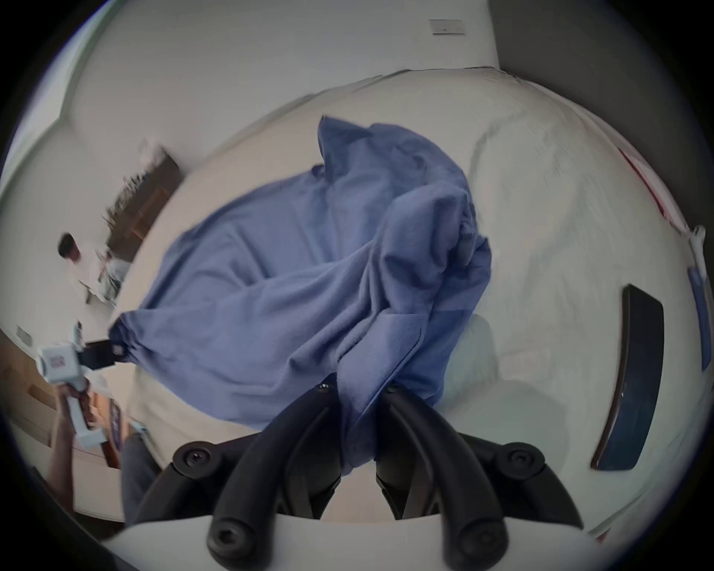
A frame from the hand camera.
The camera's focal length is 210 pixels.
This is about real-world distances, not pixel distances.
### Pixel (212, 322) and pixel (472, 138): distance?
39.5 cm

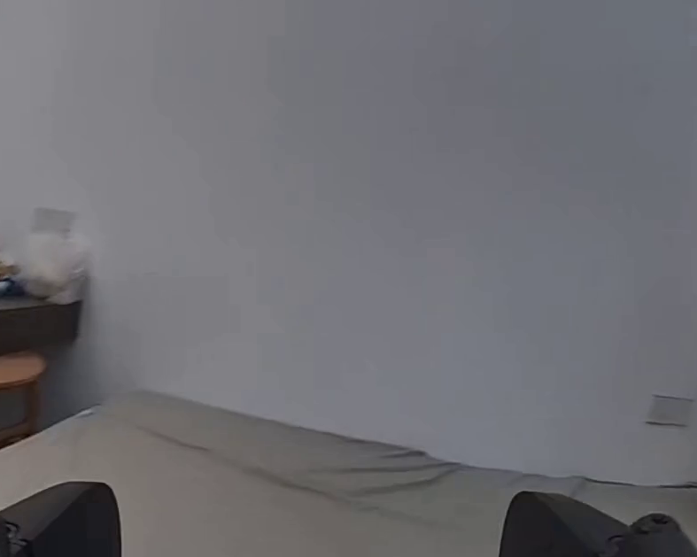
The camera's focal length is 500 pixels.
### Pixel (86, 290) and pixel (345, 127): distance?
104.2 cm

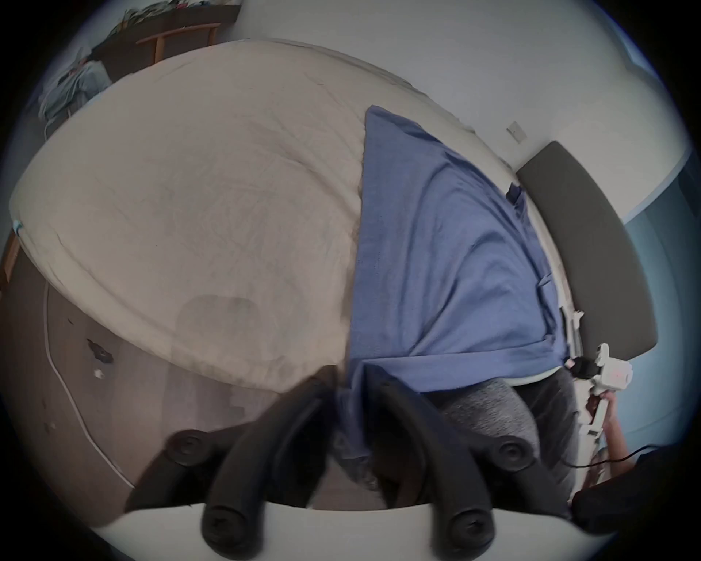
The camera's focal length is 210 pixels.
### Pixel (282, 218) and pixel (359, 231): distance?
6.3 cm

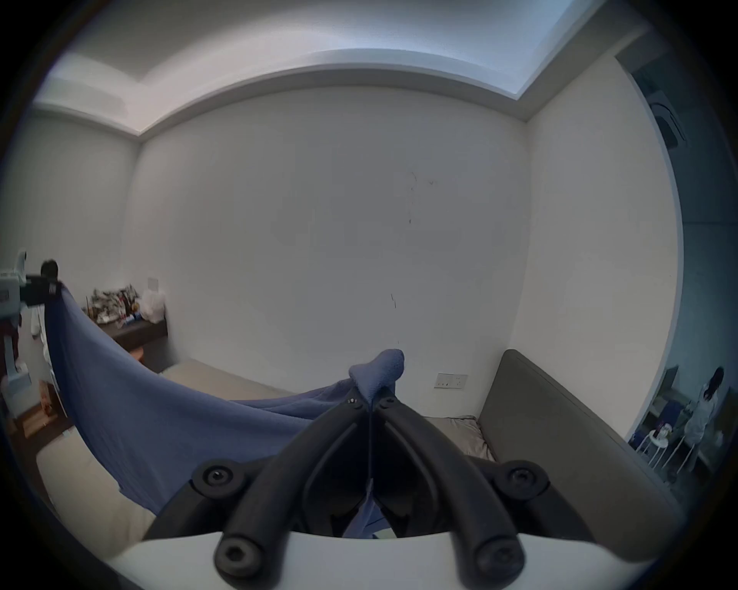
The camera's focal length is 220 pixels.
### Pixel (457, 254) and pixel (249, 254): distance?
107.7 cm

